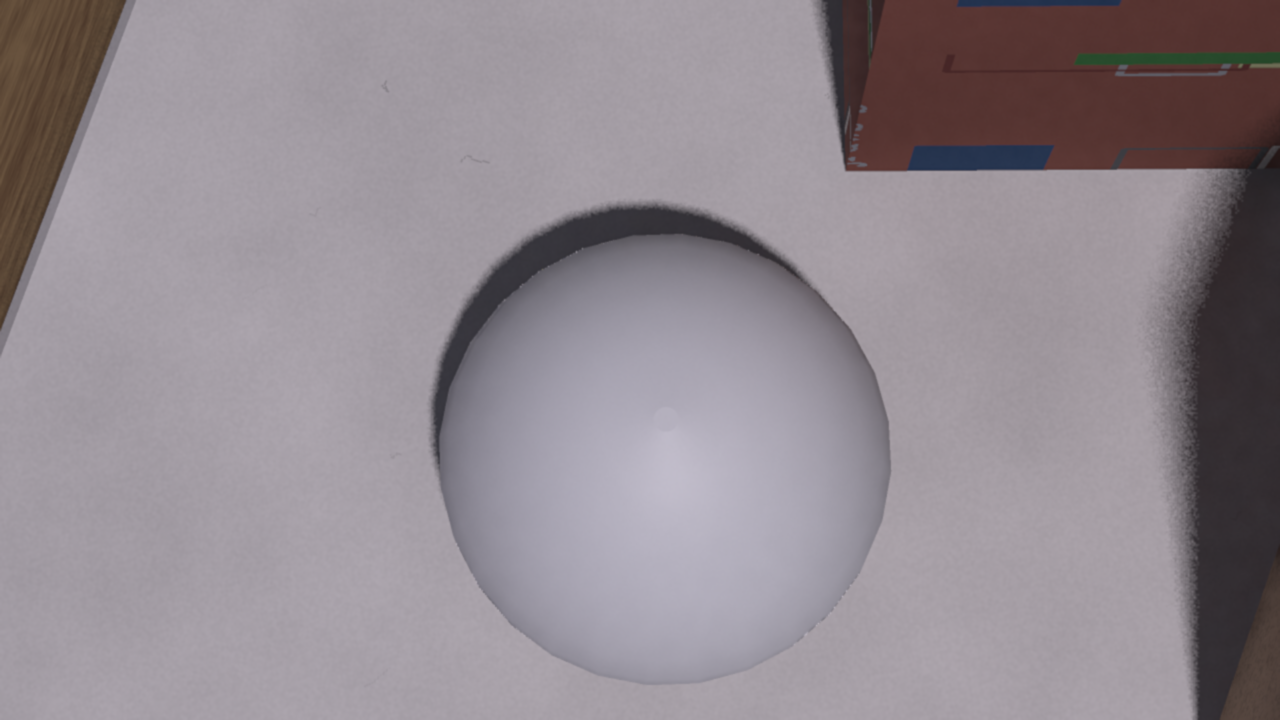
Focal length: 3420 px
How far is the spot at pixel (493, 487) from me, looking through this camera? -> Maybe 19.0 inches.
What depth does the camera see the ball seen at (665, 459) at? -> 18.6 inches from the camera.
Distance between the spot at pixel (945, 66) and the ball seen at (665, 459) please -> The distance is about 2.8 inches.
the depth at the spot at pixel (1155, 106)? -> About 20.1 inches from the camera.
